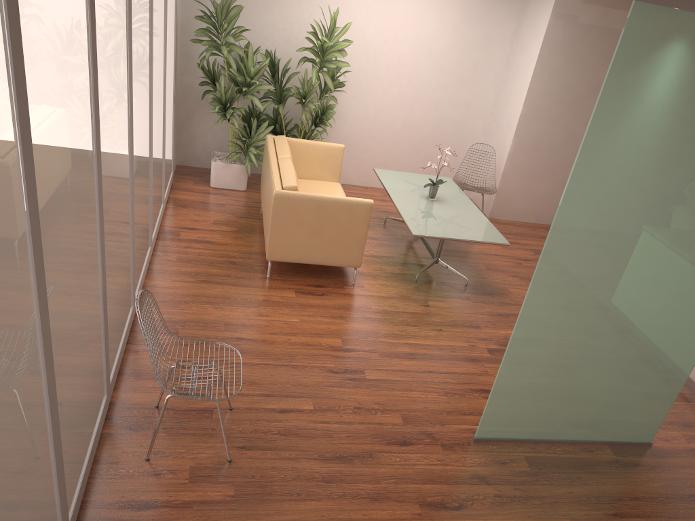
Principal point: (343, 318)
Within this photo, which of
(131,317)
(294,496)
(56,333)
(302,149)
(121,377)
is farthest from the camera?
(302,149)

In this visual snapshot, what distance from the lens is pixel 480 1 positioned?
7031mm

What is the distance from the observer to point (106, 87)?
9.63ft

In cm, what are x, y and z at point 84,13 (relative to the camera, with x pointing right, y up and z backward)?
(-104, 123, -241)

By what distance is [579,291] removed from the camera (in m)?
3.36

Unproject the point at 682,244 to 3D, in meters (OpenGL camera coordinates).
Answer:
(1.87, 0.41, -3.30)

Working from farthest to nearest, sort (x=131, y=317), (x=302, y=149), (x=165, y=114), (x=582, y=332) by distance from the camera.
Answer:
(x=302, y=149) > (x=165, y=114) > (x=131, y=317) > (x=582, y=332)

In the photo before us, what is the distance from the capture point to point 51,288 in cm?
219

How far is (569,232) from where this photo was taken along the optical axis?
10.3ft

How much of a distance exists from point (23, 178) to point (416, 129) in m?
6.54

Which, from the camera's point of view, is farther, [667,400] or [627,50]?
[667,400]

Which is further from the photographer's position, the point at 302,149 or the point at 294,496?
the point at 302,149

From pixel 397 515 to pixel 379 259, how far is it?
10.8 feet

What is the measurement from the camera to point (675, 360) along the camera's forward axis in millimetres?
3754

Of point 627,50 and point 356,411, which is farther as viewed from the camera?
point 356,411

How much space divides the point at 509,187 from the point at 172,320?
15.9ft

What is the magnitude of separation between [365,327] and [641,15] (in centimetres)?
288

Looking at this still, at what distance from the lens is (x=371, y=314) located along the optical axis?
5.07 m

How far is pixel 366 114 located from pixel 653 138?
5.04 m

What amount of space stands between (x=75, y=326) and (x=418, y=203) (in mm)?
4081

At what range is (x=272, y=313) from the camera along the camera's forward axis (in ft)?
15.8

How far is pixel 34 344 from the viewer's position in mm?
2032

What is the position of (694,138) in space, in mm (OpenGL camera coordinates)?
(1745, 893, -2973)
